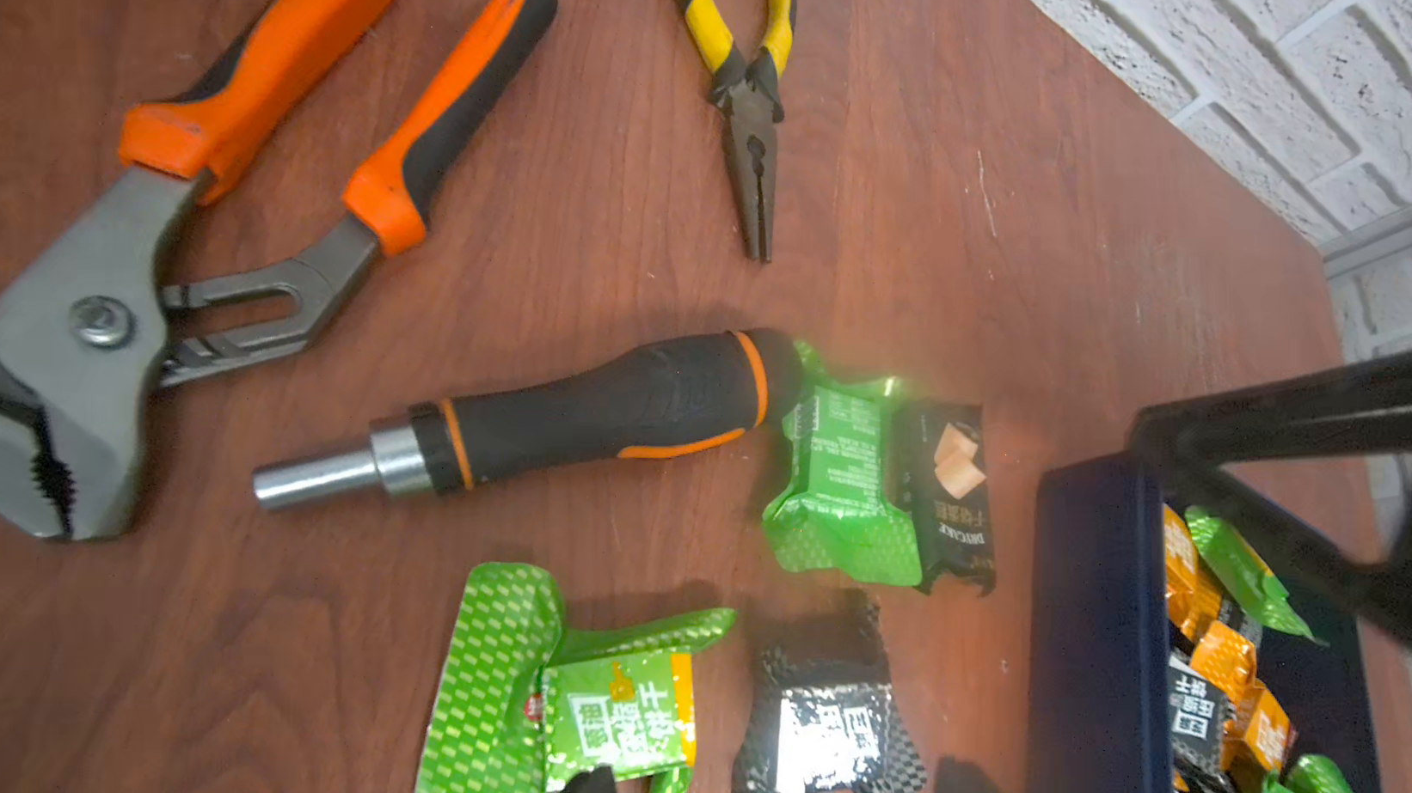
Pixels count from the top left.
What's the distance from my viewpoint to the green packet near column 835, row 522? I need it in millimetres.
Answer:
211 mm
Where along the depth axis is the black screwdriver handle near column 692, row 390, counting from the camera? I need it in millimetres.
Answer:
177 mm
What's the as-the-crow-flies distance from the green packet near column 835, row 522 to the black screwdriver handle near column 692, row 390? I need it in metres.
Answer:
0.071 m
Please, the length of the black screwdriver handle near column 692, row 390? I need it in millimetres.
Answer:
115 mm
